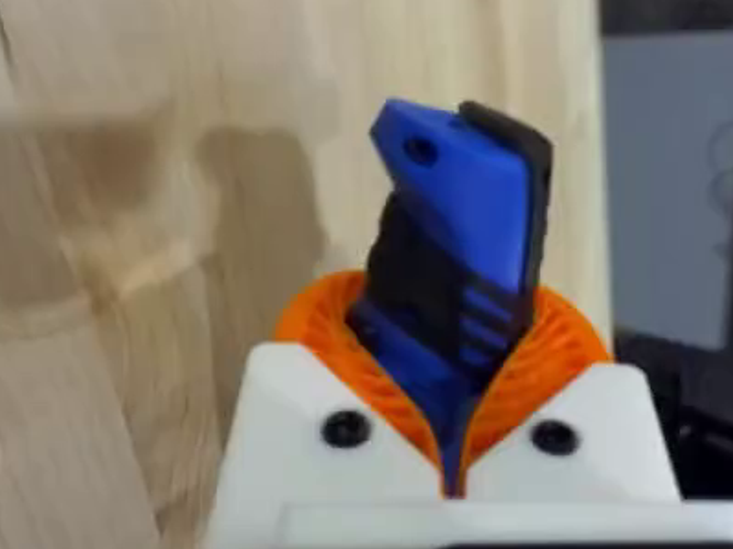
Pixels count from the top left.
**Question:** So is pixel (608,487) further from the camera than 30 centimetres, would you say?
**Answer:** No

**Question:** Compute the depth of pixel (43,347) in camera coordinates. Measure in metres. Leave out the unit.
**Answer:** 0.232

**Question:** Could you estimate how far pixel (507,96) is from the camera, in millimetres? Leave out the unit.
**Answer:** 346

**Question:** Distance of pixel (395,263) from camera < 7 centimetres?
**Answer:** No

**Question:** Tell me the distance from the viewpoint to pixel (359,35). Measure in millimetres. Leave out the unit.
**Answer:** 282

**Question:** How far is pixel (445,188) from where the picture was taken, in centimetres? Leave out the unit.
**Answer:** 15.3

